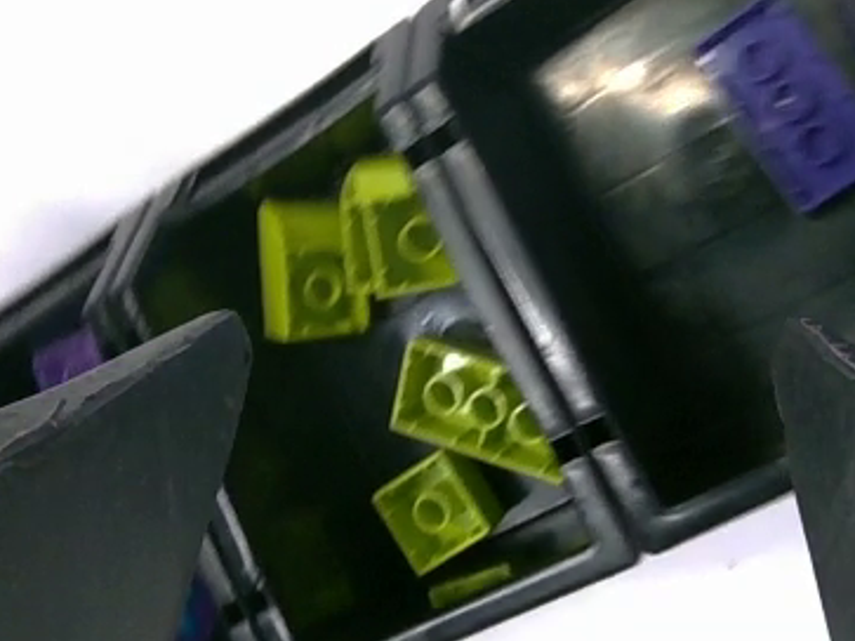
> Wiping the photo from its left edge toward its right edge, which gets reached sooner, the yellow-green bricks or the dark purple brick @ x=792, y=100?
the yellow-green bricks
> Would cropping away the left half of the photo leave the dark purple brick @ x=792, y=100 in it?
yes
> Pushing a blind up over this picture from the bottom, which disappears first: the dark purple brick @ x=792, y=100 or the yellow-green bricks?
the yellow-green bricks
